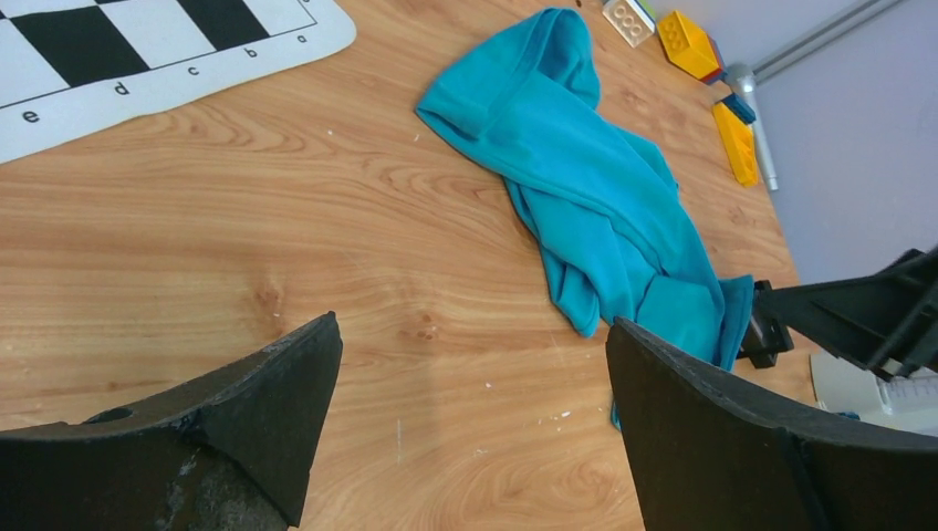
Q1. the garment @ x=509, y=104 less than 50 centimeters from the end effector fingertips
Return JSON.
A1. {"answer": true}

